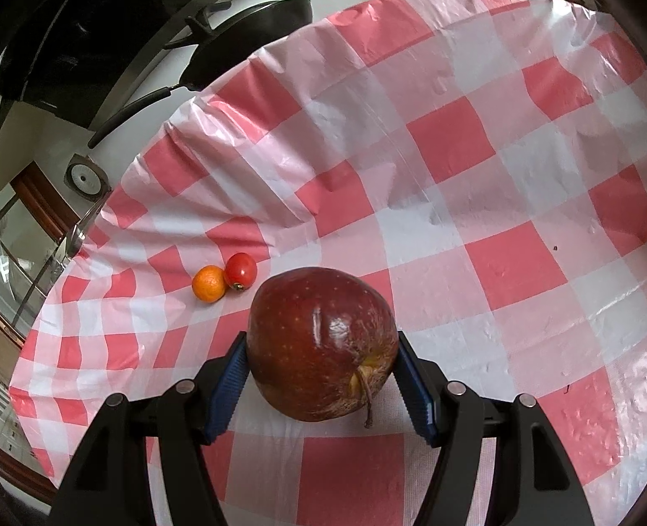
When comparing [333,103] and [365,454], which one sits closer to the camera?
[365,454]

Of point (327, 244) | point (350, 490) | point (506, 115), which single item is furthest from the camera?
point (327, 244)

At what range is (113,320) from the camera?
270 millimetres

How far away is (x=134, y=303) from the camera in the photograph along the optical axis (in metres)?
0.283

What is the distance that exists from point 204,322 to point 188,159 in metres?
0.165

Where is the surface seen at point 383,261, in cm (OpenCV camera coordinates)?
(4.4, -0.1, 18.7)

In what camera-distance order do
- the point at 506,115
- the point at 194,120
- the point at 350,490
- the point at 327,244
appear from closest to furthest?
the point at 350,490 → the point at 506,115 → the point at 194,120 → the point at 327,244

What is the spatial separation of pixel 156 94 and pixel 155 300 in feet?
1.176

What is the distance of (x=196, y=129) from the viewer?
0.544 ft

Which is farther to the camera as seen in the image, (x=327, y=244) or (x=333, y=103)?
(x=327, y=244)

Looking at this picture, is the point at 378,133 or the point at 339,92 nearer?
the point at 339,92

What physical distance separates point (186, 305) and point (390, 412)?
0.274 metres

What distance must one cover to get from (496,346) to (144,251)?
0.372 metres

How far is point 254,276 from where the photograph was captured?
9.70 inches

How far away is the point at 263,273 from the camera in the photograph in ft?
0.820

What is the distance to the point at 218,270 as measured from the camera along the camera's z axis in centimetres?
25.7

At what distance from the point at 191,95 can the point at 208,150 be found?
28.47 inches

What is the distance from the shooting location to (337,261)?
8.31 inches

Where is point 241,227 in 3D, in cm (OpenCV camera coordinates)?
(-8.3, -3.6, 25.1)

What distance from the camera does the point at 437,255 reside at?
0.166m

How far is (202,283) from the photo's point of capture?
24.5cm

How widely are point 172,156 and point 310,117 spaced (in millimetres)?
127

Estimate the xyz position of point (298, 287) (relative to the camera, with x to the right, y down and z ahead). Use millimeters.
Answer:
(-9, 9, 89)
